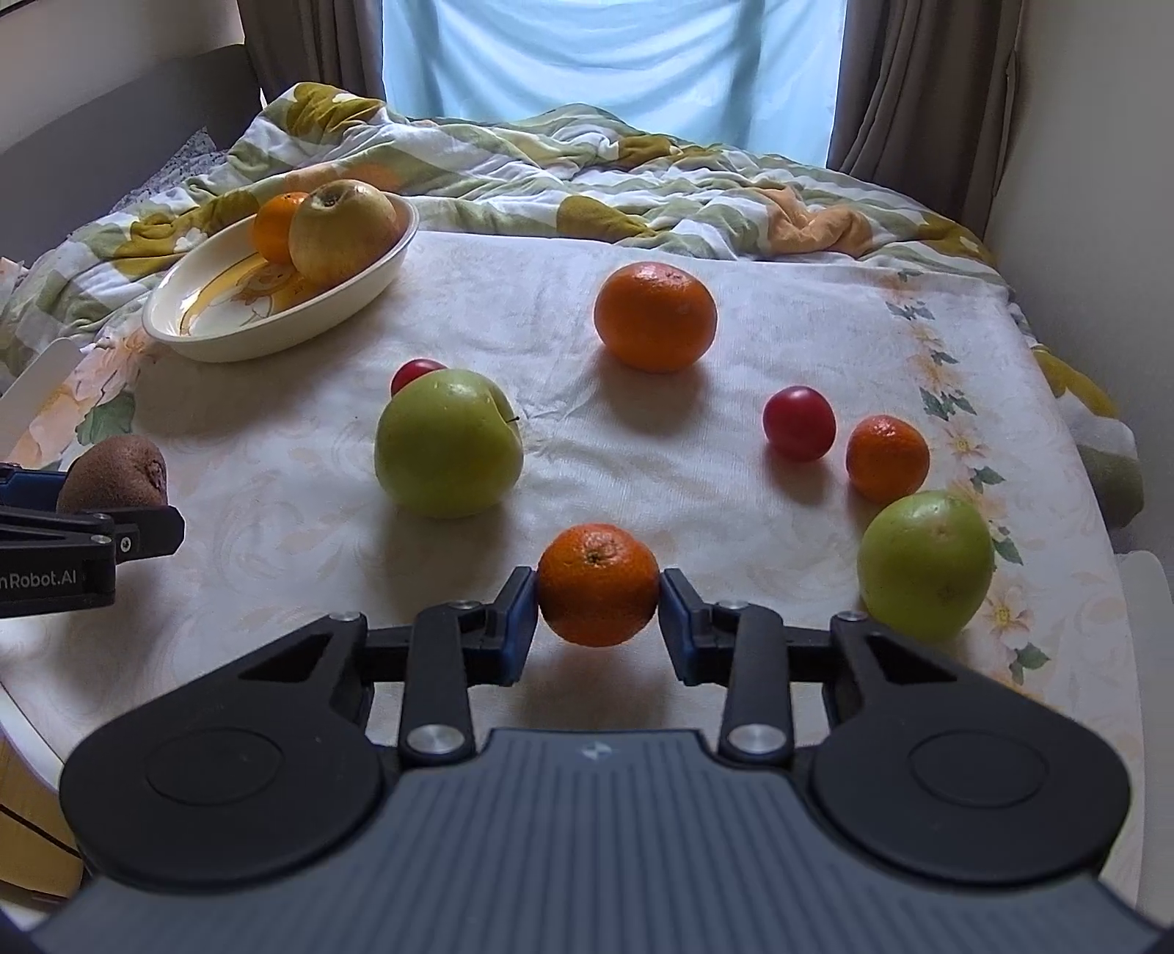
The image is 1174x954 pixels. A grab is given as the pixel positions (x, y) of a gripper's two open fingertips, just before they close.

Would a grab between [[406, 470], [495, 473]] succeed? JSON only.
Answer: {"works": false, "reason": "too_narrow"}

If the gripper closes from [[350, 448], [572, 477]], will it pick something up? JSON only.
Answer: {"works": true}

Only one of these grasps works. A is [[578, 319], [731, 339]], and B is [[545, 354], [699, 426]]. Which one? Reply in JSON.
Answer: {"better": "A", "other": "misses"}

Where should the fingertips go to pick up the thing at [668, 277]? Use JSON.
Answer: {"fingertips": [[575, 339], [728, 339]]}

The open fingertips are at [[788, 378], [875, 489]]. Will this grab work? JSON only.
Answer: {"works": false, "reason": "slips"}

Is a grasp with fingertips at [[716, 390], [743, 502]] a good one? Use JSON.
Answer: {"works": false, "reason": "misses"}

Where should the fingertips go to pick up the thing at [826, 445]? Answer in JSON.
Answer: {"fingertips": [[758, 382], [834, 500]]}

